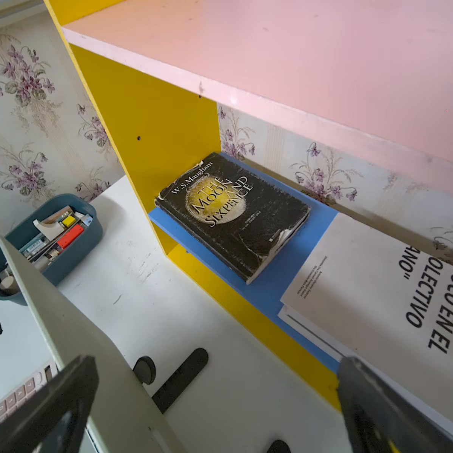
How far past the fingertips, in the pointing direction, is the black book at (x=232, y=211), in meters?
0.313 m

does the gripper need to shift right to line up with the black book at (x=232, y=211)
yes

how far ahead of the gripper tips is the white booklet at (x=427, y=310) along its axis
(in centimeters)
14.4 cm

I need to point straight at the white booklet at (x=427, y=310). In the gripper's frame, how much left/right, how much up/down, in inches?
right by 9.0 in; down by 4.3 in

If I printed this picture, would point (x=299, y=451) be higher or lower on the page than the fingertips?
lower

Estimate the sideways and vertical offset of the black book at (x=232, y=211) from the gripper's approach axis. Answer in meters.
right by 0.032 m; down by 0.077 m

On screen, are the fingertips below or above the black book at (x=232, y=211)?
below

